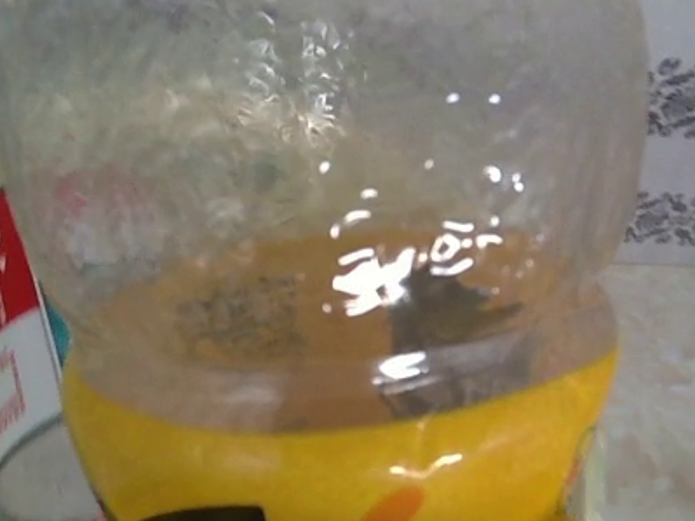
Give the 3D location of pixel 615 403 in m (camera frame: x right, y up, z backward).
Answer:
(0.229, -0.122, -0.573)

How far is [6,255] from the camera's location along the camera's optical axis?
206mm

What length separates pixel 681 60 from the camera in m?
0.451

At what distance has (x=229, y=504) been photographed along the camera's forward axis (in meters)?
0.036

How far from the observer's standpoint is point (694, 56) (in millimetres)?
449

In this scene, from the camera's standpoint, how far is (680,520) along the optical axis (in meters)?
0.525

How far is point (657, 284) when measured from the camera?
2.145 ft

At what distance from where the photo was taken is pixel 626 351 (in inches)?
23.76

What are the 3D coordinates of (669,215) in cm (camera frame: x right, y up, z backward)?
(28.5, 4.0, -59.8)

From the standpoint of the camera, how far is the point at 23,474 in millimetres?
172

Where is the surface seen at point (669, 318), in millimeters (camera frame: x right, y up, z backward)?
(304, -54, -634)

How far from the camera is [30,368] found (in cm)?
18.3
